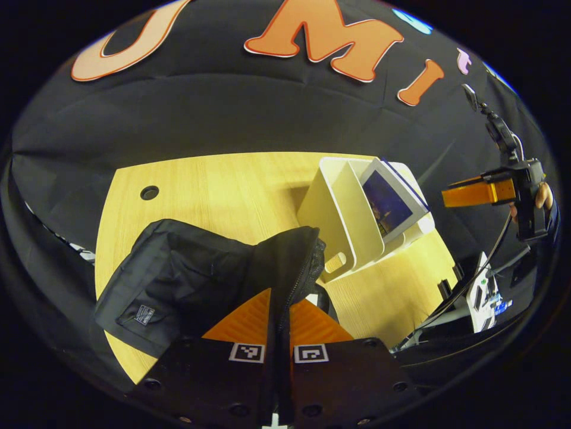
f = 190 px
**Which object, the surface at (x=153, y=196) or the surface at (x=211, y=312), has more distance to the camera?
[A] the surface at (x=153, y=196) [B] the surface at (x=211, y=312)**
[A] the surface at (x=153, y=196)

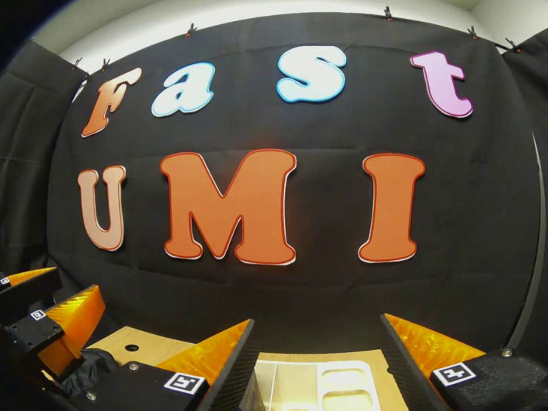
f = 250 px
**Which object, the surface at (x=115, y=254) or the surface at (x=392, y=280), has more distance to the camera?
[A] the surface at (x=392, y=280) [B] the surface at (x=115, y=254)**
[B] the surface at (x=115, y=254)

